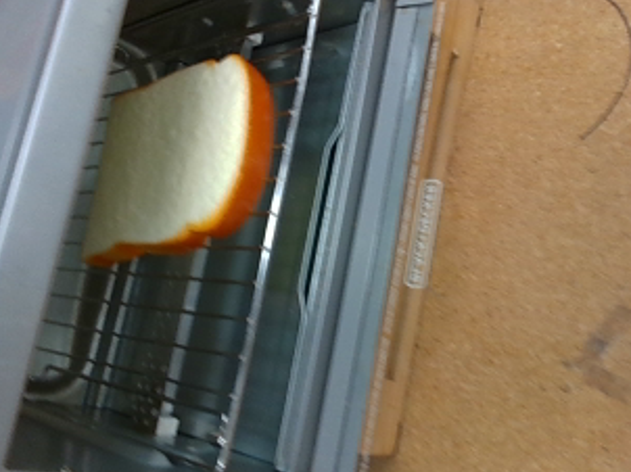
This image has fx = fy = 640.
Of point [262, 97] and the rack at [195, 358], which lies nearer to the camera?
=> point [262, 97]
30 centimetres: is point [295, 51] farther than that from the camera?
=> yes
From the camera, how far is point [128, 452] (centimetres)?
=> 31.8 centimetres
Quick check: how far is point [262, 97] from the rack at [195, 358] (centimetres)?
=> 18.3 centimetres
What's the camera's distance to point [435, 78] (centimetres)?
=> 37.3 centimetres
